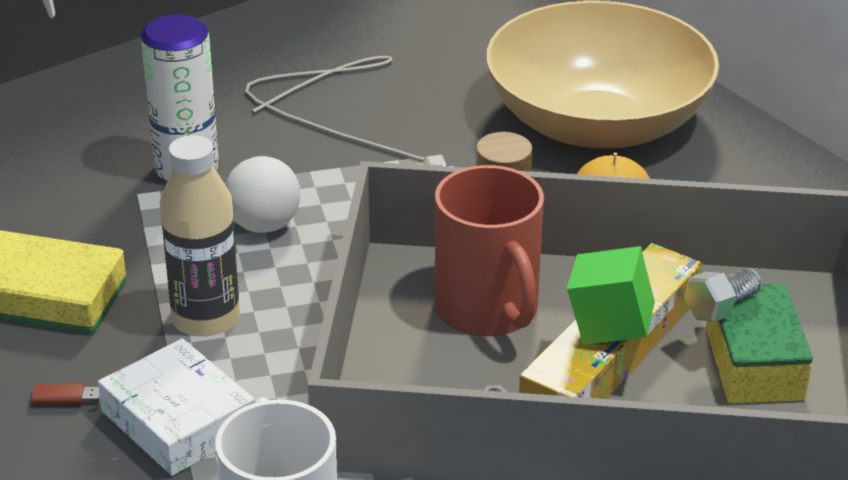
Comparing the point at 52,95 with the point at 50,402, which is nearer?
the point at 50,402

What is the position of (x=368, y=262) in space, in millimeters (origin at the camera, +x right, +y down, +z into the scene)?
(-43, 17, 1404)

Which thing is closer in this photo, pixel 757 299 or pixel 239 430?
pixel 239 430

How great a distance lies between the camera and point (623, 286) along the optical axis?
1231 mm

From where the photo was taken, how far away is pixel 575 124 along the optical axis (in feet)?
4.83

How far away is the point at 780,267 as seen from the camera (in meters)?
1.40

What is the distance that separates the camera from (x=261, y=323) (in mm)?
1348

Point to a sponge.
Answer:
[762, 349]

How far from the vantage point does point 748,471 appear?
1.18m

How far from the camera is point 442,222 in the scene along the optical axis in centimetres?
129.6

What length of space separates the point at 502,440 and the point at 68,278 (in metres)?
0.36

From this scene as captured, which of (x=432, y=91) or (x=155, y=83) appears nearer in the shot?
(x=155, y=83)

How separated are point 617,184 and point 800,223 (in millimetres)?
141

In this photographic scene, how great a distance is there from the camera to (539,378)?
1.24m

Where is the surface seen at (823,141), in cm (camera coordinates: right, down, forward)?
(37.5, -9.3, 171.5)

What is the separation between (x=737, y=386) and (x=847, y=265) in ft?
0.60

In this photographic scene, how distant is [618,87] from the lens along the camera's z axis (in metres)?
1.61

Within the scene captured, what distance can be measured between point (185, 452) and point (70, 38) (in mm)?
604
